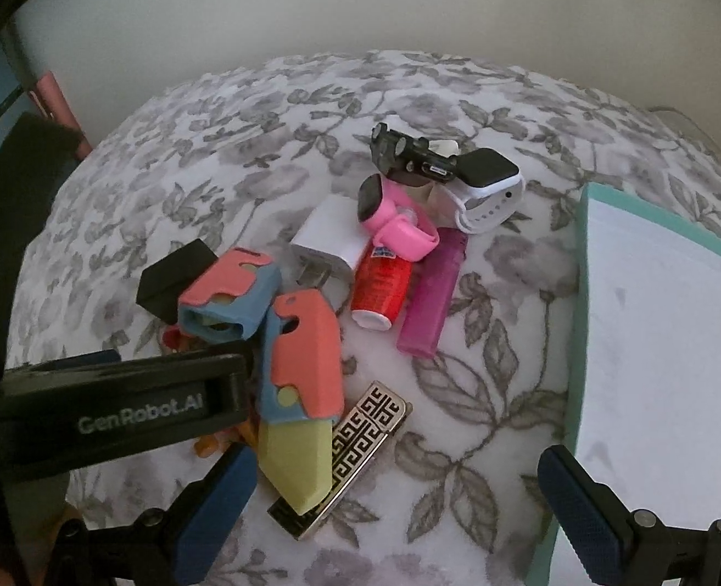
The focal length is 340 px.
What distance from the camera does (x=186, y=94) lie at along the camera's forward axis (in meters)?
0.509

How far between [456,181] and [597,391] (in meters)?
0.131

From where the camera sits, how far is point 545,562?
8.4 cm

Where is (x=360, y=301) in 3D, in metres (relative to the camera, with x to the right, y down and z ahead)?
(0.000, 0.004, 0.168)

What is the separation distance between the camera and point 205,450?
134 mm

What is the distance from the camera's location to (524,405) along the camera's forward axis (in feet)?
0.465

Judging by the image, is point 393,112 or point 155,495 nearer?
point 155,495

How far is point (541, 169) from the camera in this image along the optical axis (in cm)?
22.5

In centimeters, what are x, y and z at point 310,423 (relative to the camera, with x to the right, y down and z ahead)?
(-2.2, 5.3, 13.2)

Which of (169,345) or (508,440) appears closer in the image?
(508,440)

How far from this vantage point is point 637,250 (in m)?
0.172

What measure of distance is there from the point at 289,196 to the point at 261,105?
0.712 feet

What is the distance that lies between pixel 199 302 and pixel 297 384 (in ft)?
0.195

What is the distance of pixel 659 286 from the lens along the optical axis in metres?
0.155

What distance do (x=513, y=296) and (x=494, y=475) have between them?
0.096m

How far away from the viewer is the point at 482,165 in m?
0.171

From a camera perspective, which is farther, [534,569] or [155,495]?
[155,495]

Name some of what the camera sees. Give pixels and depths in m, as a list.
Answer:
- patterned clip [357, 432]: 0.136 m
- teal tray [582, 311]: 0.140 m
